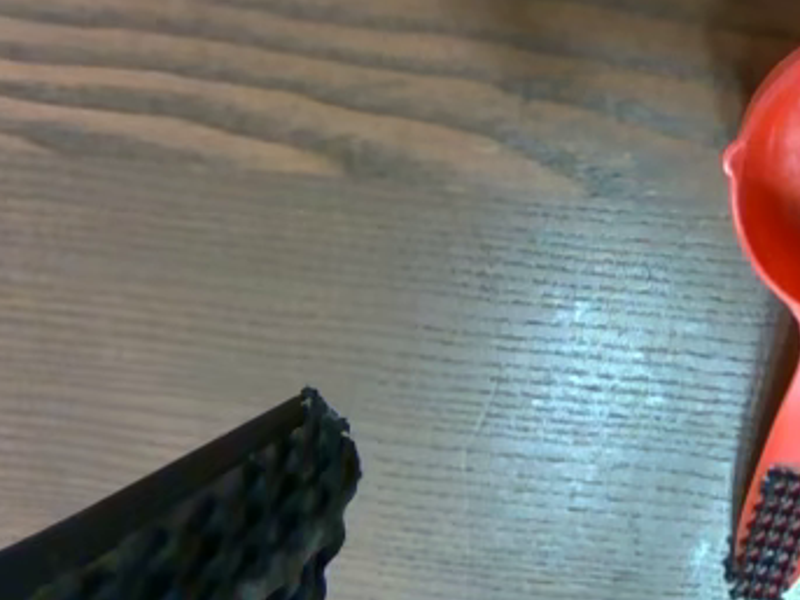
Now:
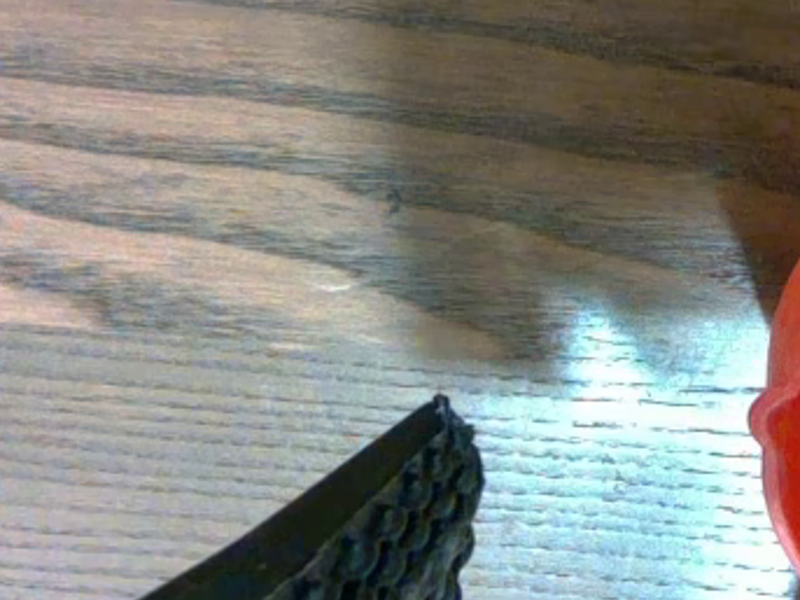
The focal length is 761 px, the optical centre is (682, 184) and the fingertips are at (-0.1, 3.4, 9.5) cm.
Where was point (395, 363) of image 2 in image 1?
[518, 199]
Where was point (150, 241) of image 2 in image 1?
[383, 121]
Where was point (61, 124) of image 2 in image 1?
[342, 50]
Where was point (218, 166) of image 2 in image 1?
[428, 76]
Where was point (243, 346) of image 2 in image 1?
[428, 189]
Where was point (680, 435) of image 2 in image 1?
[687, 247]
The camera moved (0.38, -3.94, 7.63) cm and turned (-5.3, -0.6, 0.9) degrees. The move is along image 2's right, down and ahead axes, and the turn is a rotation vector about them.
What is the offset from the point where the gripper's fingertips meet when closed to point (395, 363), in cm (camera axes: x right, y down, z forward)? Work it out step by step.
Match in image 1: (518, 199)
Lens distortion: small
Without the rotation = (518, 199) rotated by (5.3, 0.6, -0.9) degrees = (526, 131)
Shift in y = 131 − 363 = -232 px
Pixels from centre = 131 − 184 = -53 px
Depth = (focal length × move down − pixels from centre × move ahead) / shift = (761 × (-3.94) − (-53) × 7.63) / (-232) = (-2998.34 − (-404.39)) / (-232) = -2593.95 / (-232) = 11.2 cm
Right of the camera = (x − centre x) × depth / focal length = (395 − 682) × 11.2 / 761 = -4.2 cm
Down from the camera = (y − centre y) × depth / focal length = (363 − 184) × 11.2 / 761 = 2.6 cm
From the fingertips = (right, down, depth) − fingertips = (-4.2, 2.6, 11.2) − (-0.1, 3.4, 9.5) = (-4.1, -0.8, 1.7) cm
Between the fingers? no
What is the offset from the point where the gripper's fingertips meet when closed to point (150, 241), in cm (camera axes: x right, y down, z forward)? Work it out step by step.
Match in image 1: (383, 121)
Lens distortion: small
Without the rotation = (383, 121) rotated by (5.3, 0.6, -0.9) degrees = (387, 54)
Shift in x = 387 − 150 = 237 px
Pixels from centre = 387 − 682 = -295 px
Depth = (focal length × move right − pixels from centre × move ahead) / shift = (761 × 0.38 − (-295) × 7.63) / 237 = (289.18 − (-2250.85)) / 237 = 2540.03 / 237 = 10.7 cm
Right of the camera = (x − centre x) × depth / focal length = (150 − 682) × 10.7 / 761 = -7.5 cm
Down from the camera = (y − centre y) × depth / focal length = (241 − 184) × 10.7 / 761 = 0.8 cm
From the fingertips = (right, down, depth) − fingertips = (-7.5, 0.8, 10.7) − (-0.1, 3.4, 9.5) = (-7.4, -2.6, 1.2) cm
Between the fingers? no
